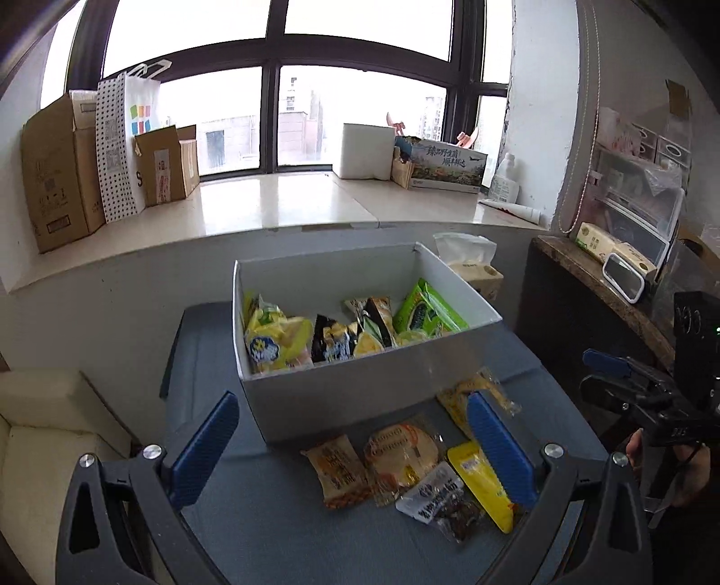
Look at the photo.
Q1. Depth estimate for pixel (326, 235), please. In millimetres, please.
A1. 469 millimetres

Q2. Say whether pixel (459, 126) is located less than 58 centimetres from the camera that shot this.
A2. No

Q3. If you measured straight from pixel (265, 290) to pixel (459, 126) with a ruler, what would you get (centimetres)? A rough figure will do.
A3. 104 centimetres

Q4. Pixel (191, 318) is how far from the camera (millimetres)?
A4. 432 millimetres

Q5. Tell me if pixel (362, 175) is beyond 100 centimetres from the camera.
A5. No

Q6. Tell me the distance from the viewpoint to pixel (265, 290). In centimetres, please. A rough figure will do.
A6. 39 centimetres

